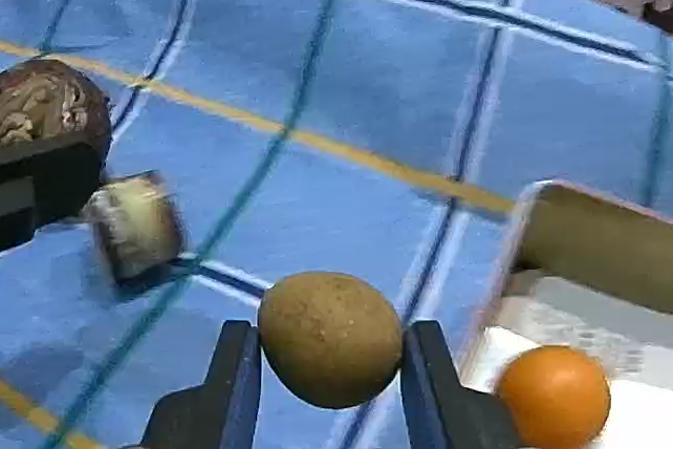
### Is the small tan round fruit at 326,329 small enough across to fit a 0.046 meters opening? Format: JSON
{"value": true}

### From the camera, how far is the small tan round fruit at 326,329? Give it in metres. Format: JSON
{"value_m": 0.110}

